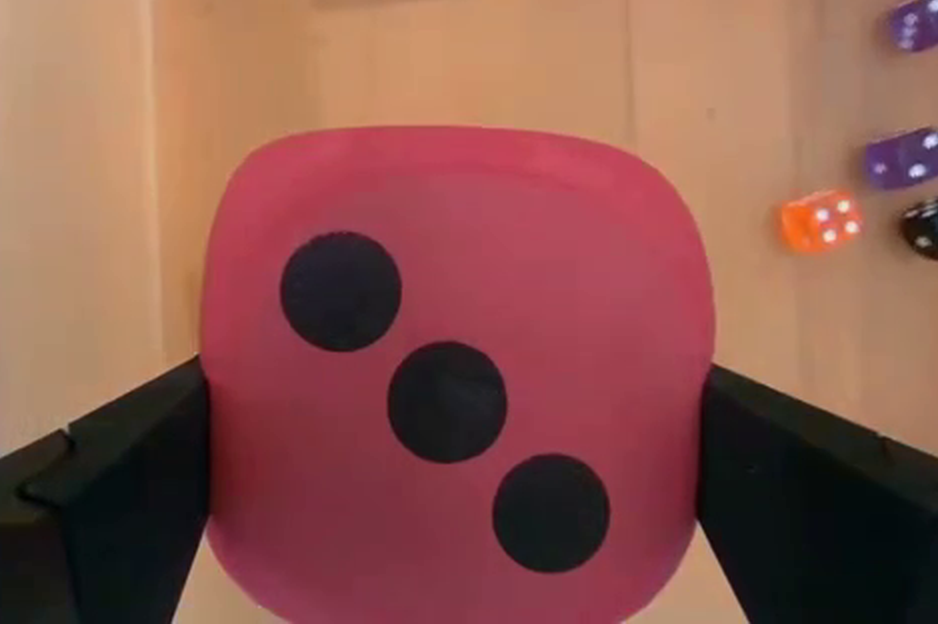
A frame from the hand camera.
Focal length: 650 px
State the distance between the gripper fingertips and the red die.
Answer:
0.020 metres.
